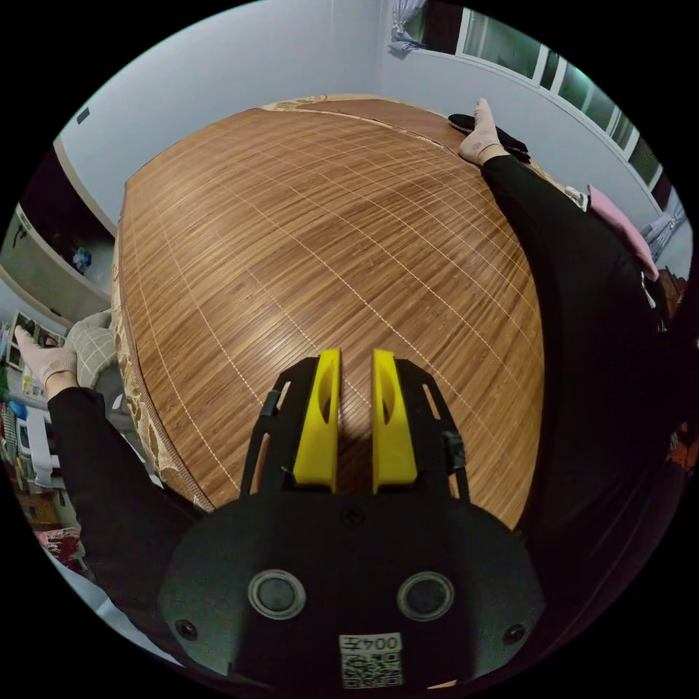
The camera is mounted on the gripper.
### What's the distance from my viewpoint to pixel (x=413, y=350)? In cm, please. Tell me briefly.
I'd estimate 20.5 cm.

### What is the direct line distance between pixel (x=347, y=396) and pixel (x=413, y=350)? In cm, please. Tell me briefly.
8.1 cm

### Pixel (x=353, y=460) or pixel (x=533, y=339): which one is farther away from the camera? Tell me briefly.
It's pixel (x=533, y=339).

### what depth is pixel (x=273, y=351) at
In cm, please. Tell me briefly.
Estimated at 19.5 cm.

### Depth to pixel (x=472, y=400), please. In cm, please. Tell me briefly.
That's 19.3 cm.

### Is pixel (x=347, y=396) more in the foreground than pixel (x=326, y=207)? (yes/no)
yes

